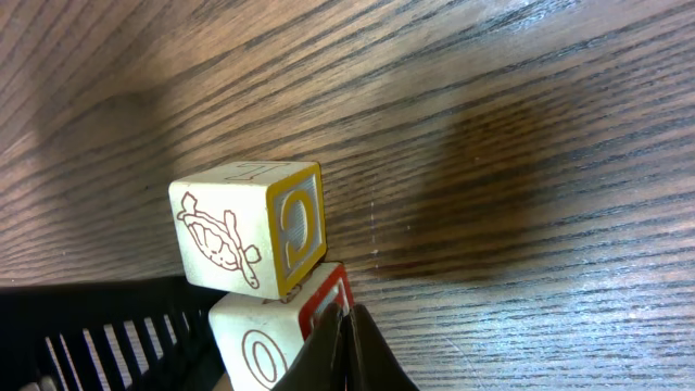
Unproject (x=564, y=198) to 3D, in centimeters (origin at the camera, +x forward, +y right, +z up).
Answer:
(8.4, 5.3, -0.1)

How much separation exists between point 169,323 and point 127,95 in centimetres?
8.2

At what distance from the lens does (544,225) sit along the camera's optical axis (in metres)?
0.087

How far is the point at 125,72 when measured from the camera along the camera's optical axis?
0.124 meters

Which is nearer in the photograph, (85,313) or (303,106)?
(85,313)

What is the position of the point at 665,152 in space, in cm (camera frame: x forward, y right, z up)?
(7.4, 6.8, 0.9)

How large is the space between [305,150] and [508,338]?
80 millimetres

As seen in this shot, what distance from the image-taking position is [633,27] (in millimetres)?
71

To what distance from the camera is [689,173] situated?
0.242 feet

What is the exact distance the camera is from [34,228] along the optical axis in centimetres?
17.5

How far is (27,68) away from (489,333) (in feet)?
0.652

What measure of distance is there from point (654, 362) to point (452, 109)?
0.263 feet

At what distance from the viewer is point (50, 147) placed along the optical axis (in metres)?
0.152

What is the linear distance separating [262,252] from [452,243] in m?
0.051

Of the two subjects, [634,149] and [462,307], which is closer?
[634,149]

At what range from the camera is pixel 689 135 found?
7.2 cm

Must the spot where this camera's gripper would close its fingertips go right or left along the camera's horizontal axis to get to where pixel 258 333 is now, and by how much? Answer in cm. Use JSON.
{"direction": "left", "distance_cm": 2.2}

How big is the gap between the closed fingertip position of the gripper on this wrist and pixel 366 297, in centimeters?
1.9

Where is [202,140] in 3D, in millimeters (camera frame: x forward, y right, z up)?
(120, -48, 18)

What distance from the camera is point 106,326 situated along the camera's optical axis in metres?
0.081

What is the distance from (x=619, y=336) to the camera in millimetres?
88

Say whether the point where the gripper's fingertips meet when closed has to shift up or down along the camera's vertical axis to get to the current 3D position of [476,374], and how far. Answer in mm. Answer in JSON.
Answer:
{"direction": "down", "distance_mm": 20}

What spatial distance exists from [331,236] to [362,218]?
12 millimetres

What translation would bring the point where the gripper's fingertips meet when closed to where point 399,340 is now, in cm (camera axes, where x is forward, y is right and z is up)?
(1.8, 1.8, -1.2)
